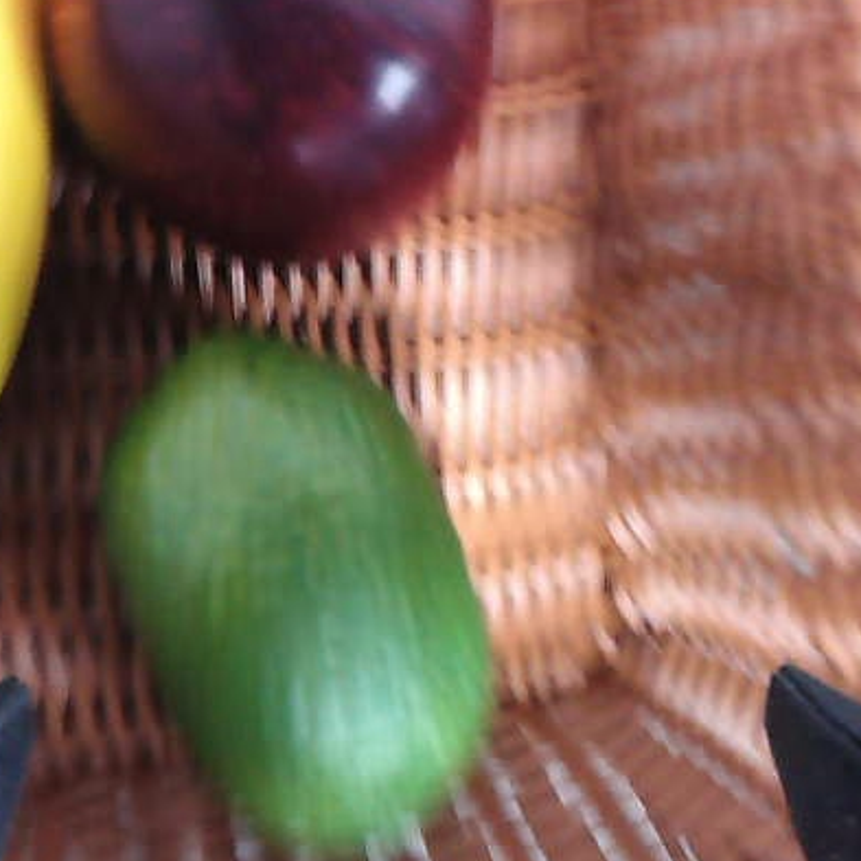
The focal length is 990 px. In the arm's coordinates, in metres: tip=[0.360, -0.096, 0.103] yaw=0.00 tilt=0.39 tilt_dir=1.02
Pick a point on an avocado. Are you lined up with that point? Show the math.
Avocado: pixel (288, 559)
Going straight down, the gripper lands at: (380, 662)
Error right in the picture ≈ -0.014 m
Error up in the picture ≈ 0.015 m
Picture right, in the arm's axes = (cos(yaw), sin(yaw)) = (cos(0.00), sin(0.00)) = (1.000, 0.000)
Picture up, in the arm's axes = (-sin(yaw), cos(yaw)) = (0.000, 1.000)
Move = error right × picture right + error up × picture up = -0.014 × (1.000, 0.000) + 0.015 × (0.000, 1.000) = (-0.014, 0.015) m
Target = tip + move = (0.360, -0.096) + (-0.014, 0.015) = (0.346, -0.081) m
Length of the move = √((-0.014)² + 0.015²) = 0.021 m
Lined up (within 0.02 m)? 0.021 ≥ 0.02, so no
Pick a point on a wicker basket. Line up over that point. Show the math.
Wicker basket: pixel (658, 329)
Going straight down, the gripper lands at: (380, 662)
Error right in the picture ≈ 0.059 m
Error up in the picture ≈ 0.052 m
Picture right, in the arm's axes = (cos(yaw), sin(yaw)) = (cos(0.00), sin(0.00)) = (1.000, 0.000)
Picture up, in the arm's axes = (-sin(yaw), cos(yaw)) = (0.000, 1.000)
Move = error right × picture right + error up × picture up = 0.059 × (1.000, 0.000) + 0.052 × (0.000, 1.000) = (0.059, 0.052) m
Target = tip + move = (0.360, -0.096) + (0.059, 0.052) = (0.419, -0.044) m
Length of the move = √(0.059² + 0.052²) = 0.079 m
Lined up before the move (within 0.02 m)? 0.079 ≥ 0.02, so no
